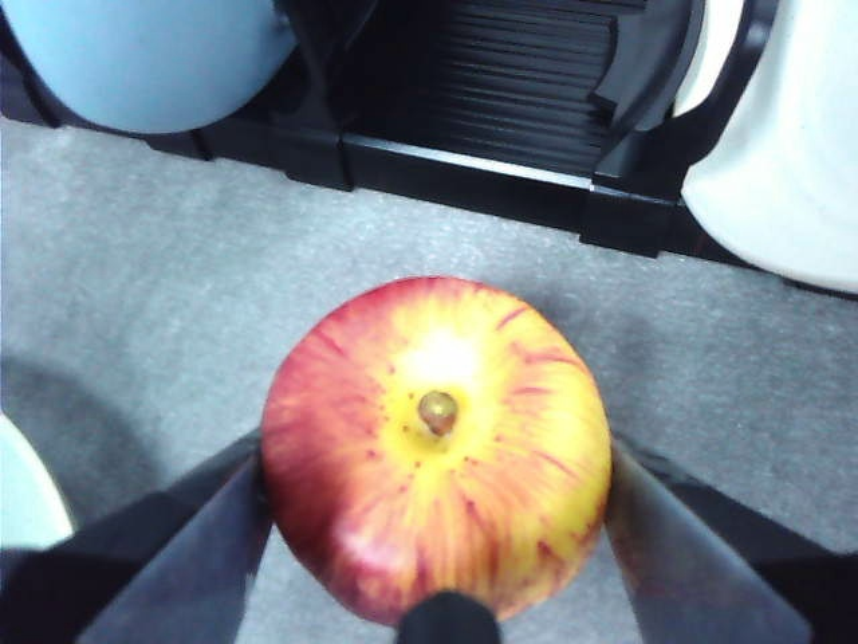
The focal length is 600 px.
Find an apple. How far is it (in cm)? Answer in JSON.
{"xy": [436, 436], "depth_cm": 10.4}
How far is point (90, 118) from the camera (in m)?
0.131
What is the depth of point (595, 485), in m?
0.105
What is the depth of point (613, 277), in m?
0.180
